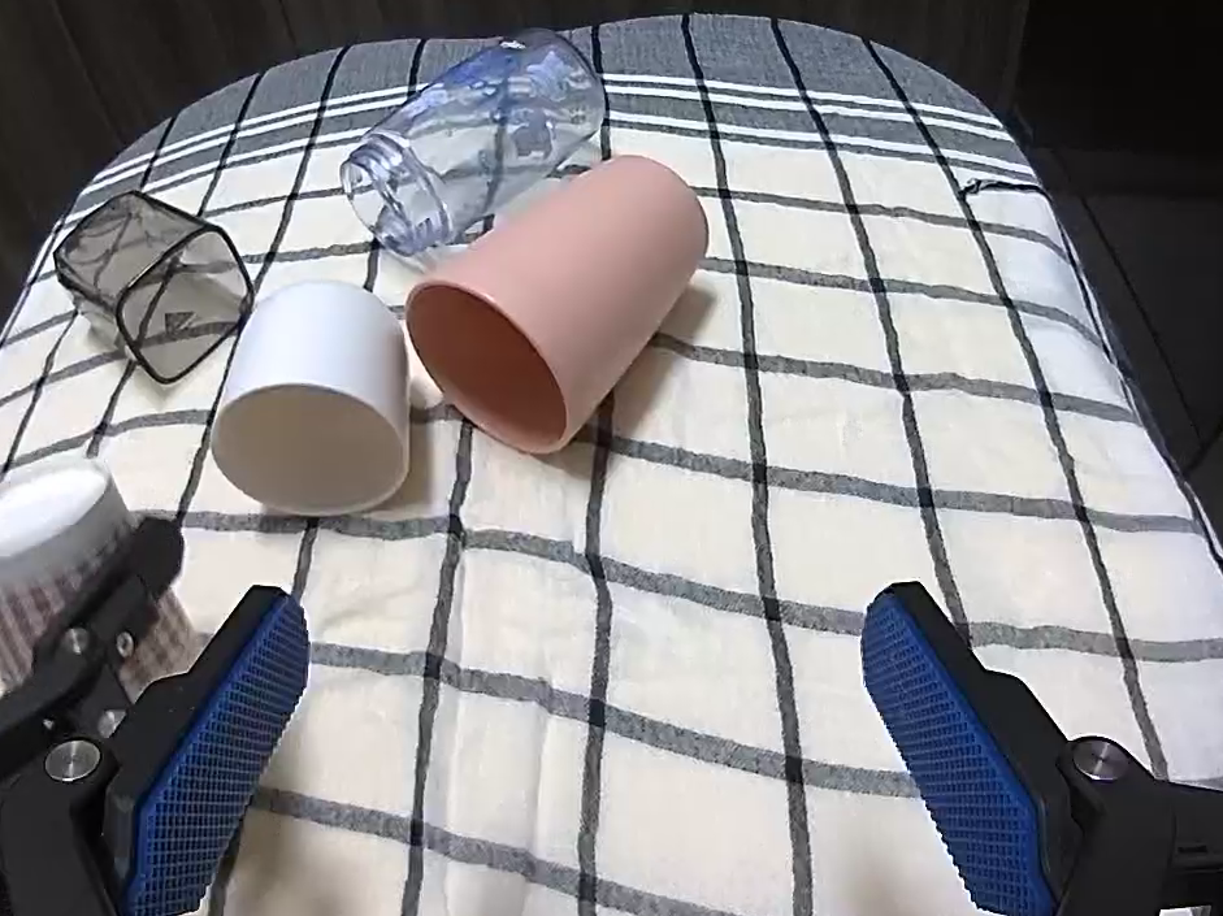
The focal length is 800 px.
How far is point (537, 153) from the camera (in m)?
0.365
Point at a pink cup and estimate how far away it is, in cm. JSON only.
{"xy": [558, 296], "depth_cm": 25.5}
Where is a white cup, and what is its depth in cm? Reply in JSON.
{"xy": [315, 398], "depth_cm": 24.2}
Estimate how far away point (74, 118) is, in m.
1.044
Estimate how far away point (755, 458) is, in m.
0.281
